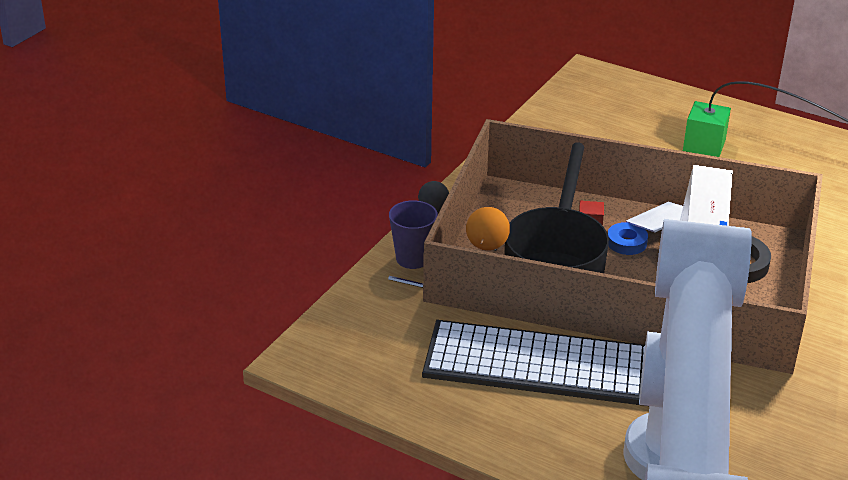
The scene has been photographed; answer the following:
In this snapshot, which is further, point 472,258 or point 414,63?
point 414,63

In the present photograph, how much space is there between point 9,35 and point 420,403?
299.0 centimetres

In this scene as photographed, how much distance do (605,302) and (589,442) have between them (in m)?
0.253

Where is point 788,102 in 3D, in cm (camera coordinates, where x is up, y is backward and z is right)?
(43.3, -432.5, 114.7)

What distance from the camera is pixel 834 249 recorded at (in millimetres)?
2400

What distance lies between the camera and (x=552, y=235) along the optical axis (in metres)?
2.352

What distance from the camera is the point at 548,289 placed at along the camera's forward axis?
2.179m

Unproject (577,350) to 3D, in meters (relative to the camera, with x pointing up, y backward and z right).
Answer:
(-0.173, -2.149, 0.240)

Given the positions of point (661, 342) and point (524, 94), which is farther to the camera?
point (524, 94)

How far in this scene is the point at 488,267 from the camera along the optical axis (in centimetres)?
218.9

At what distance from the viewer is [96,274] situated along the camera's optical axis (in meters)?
3.605

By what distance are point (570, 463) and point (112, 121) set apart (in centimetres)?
262.3

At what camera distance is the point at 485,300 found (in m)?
2.230

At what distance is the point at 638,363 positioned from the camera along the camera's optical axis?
212.6 cm

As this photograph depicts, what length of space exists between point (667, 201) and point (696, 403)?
0.958 m

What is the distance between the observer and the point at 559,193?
8.283 ft

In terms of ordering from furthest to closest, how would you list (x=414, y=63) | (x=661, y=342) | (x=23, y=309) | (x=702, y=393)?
(x=414, y=63)
(x=23, y=309)
(x=661, y=342)
(x=702, y=393)
